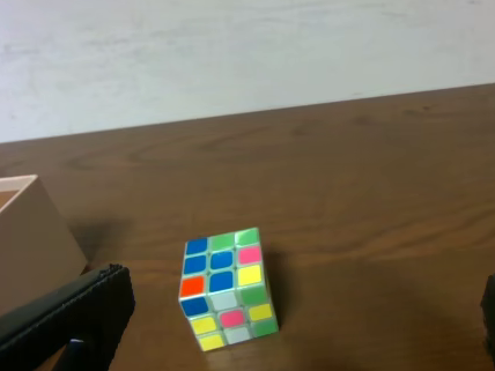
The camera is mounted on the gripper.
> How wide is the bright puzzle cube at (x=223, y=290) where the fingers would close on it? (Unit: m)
0.055 m
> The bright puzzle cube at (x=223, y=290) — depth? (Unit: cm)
23.9 cm
